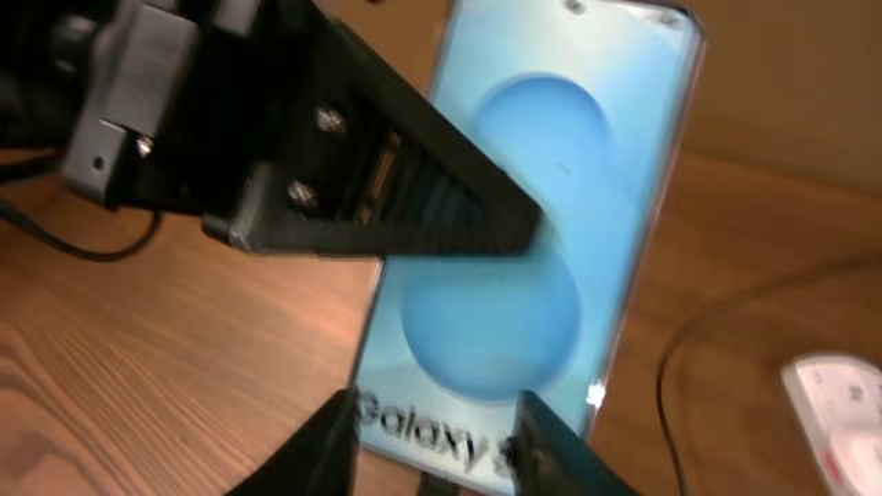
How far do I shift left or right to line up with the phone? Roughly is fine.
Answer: 33mm right.
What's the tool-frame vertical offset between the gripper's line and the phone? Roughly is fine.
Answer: 61mm up.
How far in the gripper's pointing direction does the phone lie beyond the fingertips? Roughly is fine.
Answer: Approximately 54mm.
